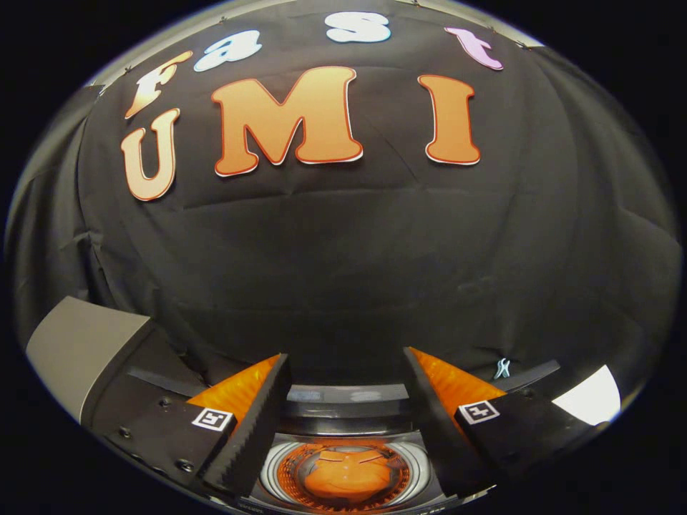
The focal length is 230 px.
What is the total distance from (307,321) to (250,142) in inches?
24.49

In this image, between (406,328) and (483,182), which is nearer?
(483,182)

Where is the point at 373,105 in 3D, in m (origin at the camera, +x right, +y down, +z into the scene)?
(0.074, -0.430, 0.456)

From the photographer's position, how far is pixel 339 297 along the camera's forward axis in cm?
67.5

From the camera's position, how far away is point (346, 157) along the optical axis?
516 millimetres

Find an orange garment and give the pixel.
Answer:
(344,476)

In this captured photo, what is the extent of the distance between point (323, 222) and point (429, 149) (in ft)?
1.150

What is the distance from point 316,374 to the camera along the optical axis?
84.1 cm

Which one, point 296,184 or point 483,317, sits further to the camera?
point 483,317

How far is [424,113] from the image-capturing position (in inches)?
18.13

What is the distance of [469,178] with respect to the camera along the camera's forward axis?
53.3cm

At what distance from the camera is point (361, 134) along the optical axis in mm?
491

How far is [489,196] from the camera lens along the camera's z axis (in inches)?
21.67

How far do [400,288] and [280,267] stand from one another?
1.148 feet

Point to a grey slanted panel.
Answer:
[76, 347]

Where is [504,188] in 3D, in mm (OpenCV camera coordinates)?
(465, -237, 538)

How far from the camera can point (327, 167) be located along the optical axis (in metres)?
0.527

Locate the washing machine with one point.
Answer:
[344,411]

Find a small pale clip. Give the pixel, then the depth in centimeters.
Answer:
[503,368], 85.6 centimeters

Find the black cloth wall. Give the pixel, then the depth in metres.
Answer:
(344, 272), 0.643 metres

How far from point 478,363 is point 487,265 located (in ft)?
2.039

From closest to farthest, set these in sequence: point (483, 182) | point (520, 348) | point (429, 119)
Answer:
point (429, 119) → point (483, 182) → point (520, 348)
